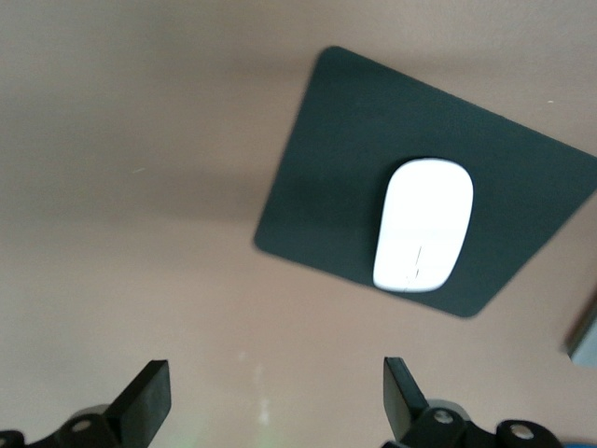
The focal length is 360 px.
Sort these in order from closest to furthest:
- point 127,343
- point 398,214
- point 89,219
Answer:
point 398,214, point 89,219, point 127,343

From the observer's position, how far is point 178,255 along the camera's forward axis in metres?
0.30

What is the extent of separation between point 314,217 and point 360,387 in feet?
0.73

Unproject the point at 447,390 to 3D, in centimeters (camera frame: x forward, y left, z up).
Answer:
(38.1, -15.5, -17.3)

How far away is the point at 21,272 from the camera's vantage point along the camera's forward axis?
1.089 ft

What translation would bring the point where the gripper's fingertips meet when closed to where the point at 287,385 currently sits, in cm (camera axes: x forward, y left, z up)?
(23.6, 0.5, -11.3)

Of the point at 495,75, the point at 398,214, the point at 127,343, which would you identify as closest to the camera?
the point at 495,75

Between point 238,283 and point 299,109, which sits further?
point 238,283

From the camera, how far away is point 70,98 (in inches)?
9.23

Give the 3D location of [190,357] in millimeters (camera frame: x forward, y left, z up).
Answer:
(385, 118, -139)

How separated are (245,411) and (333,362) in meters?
0.15

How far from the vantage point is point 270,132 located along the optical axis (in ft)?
0.78

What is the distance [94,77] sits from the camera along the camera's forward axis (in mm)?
226

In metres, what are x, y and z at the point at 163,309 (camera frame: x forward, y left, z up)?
(0.345, 0.132, -0.078)

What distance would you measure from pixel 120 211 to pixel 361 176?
0.618 ft

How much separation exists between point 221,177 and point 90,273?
0.17 m

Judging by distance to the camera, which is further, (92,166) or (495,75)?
(92,166)

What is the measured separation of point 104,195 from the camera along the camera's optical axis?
0.906 feet

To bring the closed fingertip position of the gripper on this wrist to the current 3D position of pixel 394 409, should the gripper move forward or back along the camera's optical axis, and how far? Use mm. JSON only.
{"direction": "back", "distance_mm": 34}

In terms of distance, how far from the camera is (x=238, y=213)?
27.7 centimetres

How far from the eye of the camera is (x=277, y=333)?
351 mm

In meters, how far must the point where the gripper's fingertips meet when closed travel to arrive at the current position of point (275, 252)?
0.14

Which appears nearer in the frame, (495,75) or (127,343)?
(495,75)

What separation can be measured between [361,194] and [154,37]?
0.16 m

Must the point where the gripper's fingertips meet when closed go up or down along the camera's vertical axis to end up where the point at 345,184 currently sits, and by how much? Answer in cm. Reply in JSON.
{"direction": "up", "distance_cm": 9.3}

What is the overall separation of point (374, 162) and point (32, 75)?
0.23 m

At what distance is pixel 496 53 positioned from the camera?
0.658ft
